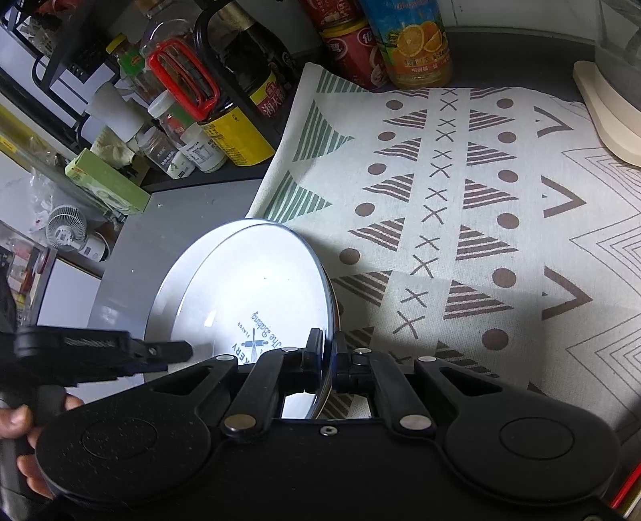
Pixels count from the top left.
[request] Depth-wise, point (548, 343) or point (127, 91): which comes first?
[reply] Point (548, 343)
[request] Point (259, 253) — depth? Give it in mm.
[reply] ~206 millimetres
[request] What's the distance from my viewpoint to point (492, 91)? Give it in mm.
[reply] ~241 millimetres
